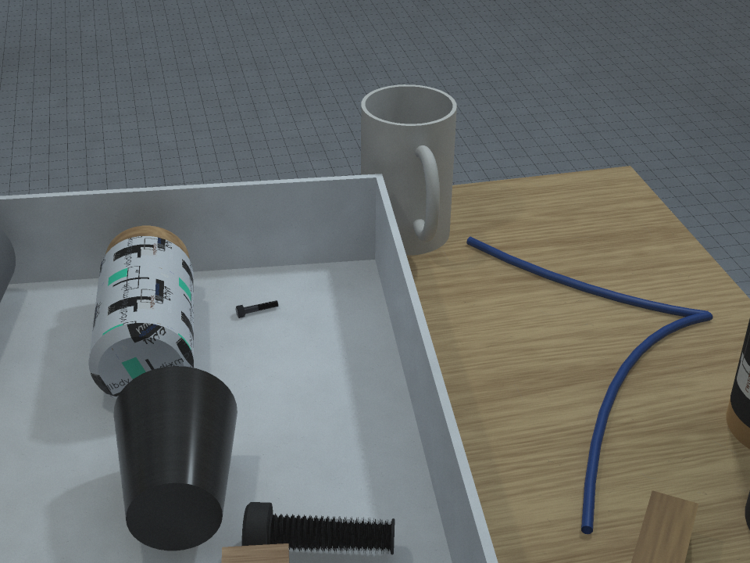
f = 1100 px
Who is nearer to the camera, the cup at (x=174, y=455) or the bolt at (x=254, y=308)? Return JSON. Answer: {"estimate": "cup"}
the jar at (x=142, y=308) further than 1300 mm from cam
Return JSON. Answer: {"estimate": false}
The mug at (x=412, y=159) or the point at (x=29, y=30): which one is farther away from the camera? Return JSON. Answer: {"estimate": "point at (x=29, y=30)"}
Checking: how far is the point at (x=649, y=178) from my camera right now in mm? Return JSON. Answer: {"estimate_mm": 2288}
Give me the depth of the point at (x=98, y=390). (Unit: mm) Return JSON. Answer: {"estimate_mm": 720}
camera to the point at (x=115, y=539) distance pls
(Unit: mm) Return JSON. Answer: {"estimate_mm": 615}
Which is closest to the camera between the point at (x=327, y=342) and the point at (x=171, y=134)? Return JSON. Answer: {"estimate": "point at (x=327, y=342)"}
